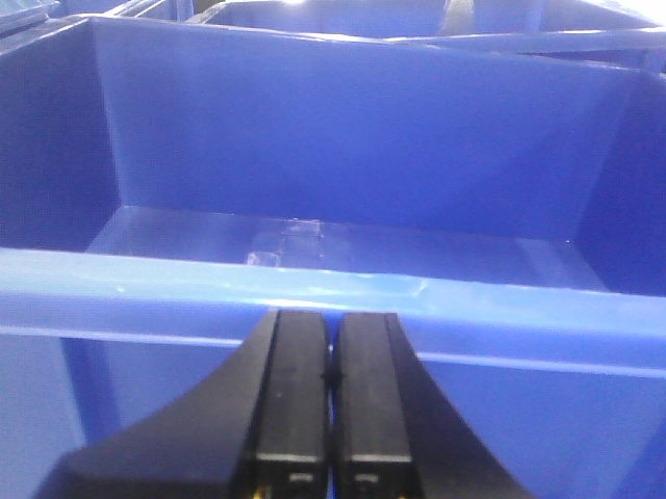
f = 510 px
[INFO] the surface at (364, 356) z distance from camera: 3.8 inches.
[INFO] the surface at (333, 106) distance from lens: 16.6 inches.
[INFO] the surface at (364, 356) / the surface at (333, 106) distance: 13.6 inches.
[INFO] closer to viewer the surface at (453, 77) vs the surface at (639, 312): The surface at (639, 312).
[INFO] dist the surface at (129, 234) to the surface at (639, 312): 15.2 inches.
[INFO] depth at the surface at (532, 110): 17.2 inches.
[INFO] measured distance the surface at (628, 116) to the surface at (532, 110): 3.3 inches.
